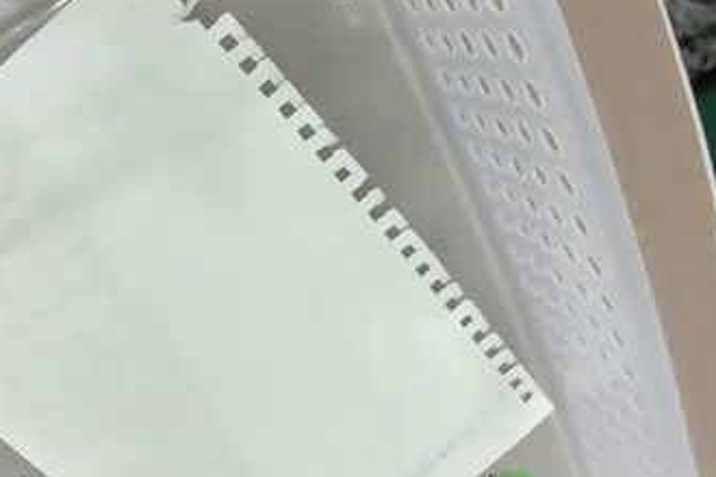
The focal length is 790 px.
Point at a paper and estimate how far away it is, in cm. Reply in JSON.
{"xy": [126, 254], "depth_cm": 22.8}
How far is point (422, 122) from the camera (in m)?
0.23
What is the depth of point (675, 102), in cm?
24.7
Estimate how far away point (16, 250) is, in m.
0.22
